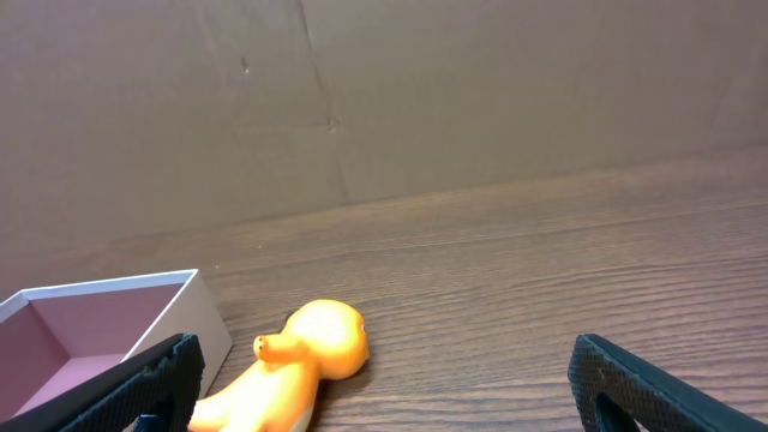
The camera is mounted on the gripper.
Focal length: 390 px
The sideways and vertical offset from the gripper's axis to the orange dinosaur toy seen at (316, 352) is 5.0 centimetres to the left and 14.6 centimetres down.
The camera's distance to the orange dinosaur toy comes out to 29.5 centimetres.
